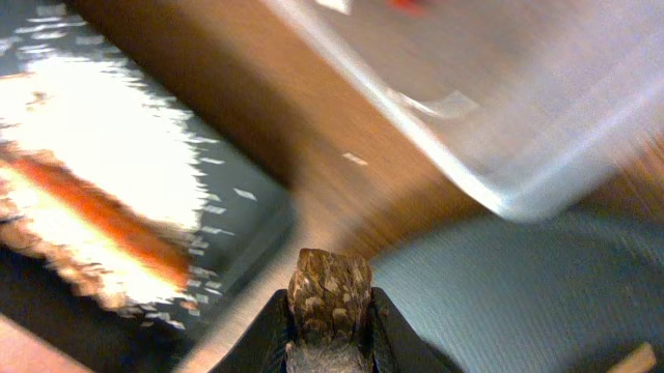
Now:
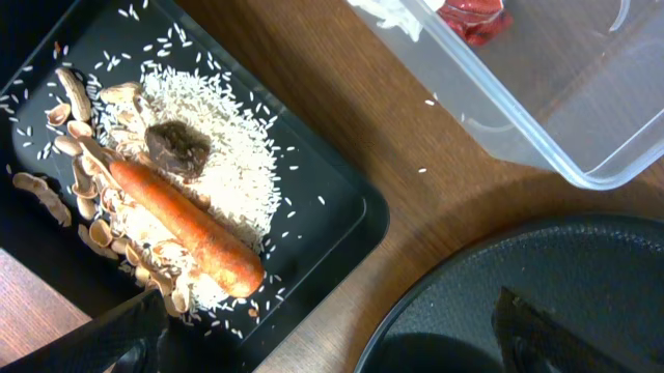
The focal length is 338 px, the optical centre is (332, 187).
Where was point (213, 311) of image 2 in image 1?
[152, 305]
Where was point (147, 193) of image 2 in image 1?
[59, 197]
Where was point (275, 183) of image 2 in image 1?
[201, 179]
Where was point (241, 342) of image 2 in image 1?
[184, 332]
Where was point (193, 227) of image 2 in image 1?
[110, 231]
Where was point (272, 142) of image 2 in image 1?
[190, 136]
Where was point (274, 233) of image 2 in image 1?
[205, 230]
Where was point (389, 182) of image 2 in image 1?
[321, 175]
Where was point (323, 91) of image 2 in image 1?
[241, 77]
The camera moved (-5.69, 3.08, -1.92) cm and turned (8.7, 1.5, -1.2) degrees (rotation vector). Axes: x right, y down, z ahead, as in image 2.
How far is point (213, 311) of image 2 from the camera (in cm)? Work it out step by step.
Same point in image 1: (152, 305)
Lens distortion: small
Corrected for the turn = (152, 305) rotated by (-8.7, -1.5, 1.2) degrees = (124, 364)
Disparity in x = 124 - 213 = -89 px
Pixels from centre = 124 - 332 = -208 px
Depth = (focal length * move right - pixels from centre * move ahead) / disparity = (338 * (-5.69) - (-208) * (-1.92)) / (-89) = (-1923.22 - 399.36) / (-89) = -2322.58 / (-89) = 26.1 cm
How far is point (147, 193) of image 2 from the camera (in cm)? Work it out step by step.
Same point in image 1: (59, 197)
Lens distortion: small
Corrected for the turn = (59, 197) rotated by (-8.7, -1.5, 1.2) degrees = (39, 244)
Disparity in x = 39 - 147 = -108 px
Pixels from centre = 39 - 332 = -293 px
Depth = (focal length * move right - pixels from centre * move ahead) / disparity = (338 * (-5.69) - (-293) * (-1.92)) / (-108) = (-1923.22 - 562.56) / (-108) = -2485.78 / (-108) = 23.0 cm
